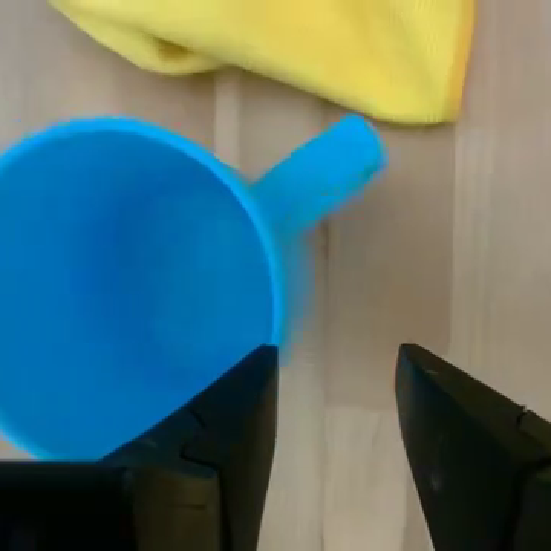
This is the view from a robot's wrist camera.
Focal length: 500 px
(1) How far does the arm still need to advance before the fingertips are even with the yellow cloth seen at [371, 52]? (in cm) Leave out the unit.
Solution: 8.2
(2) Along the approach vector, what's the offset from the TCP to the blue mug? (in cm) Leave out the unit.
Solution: 5.4
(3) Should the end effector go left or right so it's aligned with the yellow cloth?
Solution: right
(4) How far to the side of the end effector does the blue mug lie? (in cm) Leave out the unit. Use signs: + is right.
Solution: -6.5
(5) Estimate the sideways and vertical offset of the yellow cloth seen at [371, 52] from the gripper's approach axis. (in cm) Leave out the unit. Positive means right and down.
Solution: (1.5, -7.0)
